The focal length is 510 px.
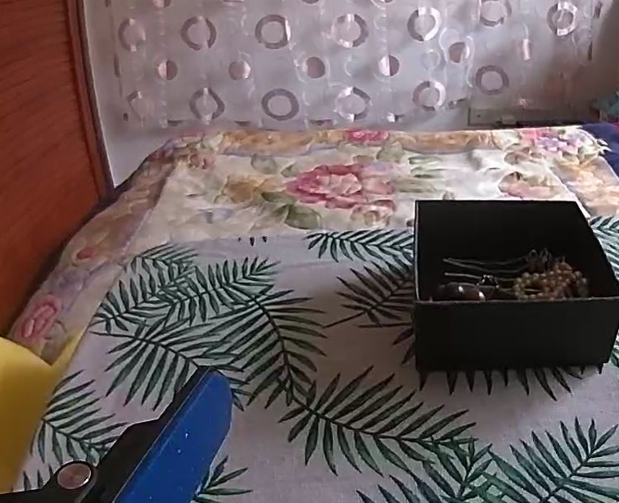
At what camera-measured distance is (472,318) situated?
0.27 meters

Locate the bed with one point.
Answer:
[321, 181]

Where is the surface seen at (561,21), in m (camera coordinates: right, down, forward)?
(1.045, -1.005, 1.814)

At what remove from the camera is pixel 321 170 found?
1.32m

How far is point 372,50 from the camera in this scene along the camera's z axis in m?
1.99

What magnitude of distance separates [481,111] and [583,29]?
1.988 ft

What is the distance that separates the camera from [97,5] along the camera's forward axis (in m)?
1.92

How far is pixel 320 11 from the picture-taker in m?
1.92

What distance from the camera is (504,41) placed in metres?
1.91

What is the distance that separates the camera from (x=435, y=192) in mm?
1149

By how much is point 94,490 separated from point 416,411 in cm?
23.2

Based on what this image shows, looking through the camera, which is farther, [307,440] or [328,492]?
[307,440]

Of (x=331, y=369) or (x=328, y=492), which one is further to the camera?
(x=331, y=369)

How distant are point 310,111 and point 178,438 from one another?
214.5cm

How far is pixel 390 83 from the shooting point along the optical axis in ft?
6.76

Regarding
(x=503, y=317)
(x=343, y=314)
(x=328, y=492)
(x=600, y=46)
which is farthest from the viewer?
(x=600, y=46)

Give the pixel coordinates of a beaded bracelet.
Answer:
(550, 281)

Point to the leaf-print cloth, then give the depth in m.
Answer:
(403,488), 0.236 m

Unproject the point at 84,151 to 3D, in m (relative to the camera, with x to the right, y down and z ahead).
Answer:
(-0.614, -0.249, 1.238)

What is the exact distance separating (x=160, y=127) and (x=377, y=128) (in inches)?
39.15
